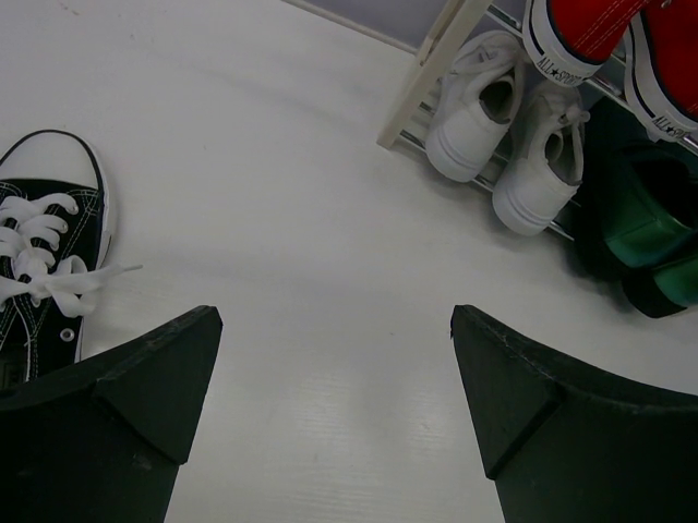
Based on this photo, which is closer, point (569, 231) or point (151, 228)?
point (151, 228)

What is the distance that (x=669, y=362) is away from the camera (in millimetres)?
534

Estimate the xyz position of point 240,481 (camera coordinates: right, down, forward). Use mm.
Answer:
(-85, 162, 321)

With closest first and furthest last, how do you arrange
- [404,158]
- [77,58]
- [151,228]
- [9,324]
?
[9,324]
[151,228]
[77,58]
[404,158]

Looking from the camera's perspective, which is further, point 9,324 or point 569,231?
point 569,231

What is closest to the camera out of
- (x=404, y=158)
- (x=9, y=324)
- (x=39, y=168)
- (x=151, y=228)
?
(x=9, y=324)

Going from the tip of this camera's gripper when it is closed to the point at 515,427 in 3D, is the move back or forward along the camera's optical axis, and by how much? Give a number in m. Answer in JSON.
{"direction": "back", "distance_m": 0.054}

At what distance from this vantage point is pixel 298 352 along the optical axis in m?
0.37

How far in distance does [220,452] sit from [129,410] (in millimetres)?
263

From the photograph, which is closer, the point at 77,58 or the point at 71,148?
the point at 71,148

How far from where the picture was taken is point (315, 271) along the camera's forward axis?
40.6 cm

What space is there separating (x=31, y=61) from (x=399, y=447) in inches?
18.80

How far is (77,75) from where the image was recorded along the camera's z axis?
0.39 metres

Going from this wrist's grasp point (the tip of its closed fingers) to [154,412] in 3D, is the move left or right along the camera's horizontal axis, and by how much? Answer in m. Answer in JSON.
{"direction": "left", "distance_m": 0.042}

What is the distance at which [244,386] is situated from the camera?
347 millimetres

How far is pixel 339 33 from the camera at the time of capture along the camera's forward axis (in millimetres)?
537

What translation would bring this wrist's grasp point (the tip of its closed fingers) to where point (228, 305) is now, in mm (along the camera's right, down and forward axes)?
(-100, 16, 217)

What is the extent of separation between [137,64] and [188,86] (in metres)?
0.05

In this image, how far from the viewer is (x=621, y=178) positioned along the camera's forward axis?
47.2 centimetres

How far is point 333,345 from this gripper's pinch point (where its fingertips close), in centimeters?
24.3

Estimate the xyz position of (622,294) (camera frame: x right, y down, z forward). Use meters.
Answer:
(0.350, 0.035, 0.548)

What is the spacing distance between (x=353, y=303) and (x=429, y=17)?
0.39 metres

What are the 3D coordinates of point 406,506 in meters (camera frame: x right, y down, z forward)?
(0.046, 0.201, 0.357)

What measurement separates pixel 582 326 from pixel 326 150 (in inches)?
14.26

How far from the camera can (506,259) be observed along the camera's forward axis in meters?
0.50

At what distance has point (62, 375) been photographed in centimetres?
8.8

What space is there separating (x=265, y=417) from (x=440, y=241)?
259 millimetres
